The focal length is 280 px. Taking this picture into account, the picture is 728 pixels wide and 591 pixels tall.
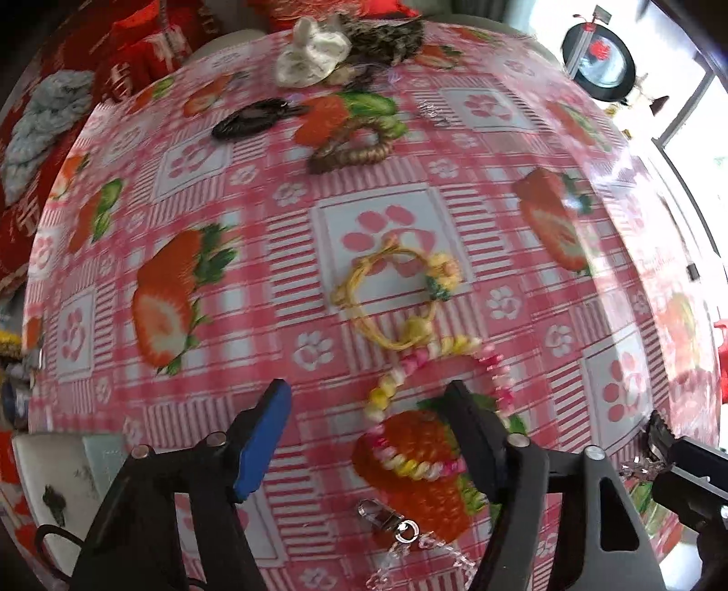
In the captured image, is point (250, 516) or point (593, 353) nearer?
point (250, 516)

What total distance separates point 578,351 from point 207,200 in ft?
0.808

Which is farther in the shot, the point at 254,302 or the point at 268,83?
the point at 268,83

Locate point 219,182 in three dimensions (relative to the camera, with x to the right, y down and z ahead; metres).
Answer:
(-0.100, -0.087, 0.158)

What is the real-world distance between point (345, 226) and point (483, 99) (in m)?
0.194

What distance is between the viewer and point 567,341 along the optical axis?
0.127 meters

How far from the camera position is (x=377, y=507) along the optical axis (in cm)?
10.6

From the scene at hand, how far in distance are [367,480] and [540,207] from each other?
18.9 cm

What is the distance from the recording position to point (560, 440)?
112mm

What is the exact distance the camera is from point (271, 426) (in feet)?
0.290

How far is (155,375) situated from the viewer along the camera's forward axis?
0.123 m

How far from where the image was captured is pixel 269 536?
0.101 m

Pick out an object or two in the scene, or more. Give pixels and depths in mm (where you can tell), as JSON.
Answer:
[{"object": "clear crystal bracelet", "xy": [409, 536]}, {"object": "strawberry tablecloth", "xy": [388, 217], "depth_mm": 147}, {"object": "pink-and-yellow beaded bracelet", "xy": [409, 464]}, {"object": "white tray", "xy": [44, 478]}, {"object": "yellow cord bracelet", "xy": [395, 290]}]

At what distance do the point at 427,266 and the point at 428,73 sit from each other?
0.226 metres

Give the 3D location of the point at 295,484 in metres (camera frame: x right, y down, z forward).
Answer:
(-0.033, 0.081, 0.110)

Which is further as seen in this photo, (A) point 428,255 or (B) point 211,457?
(A) point 428,255

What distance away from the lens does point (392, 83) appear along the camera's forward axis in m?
0.191

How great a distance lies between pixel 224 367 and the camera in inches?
4.91
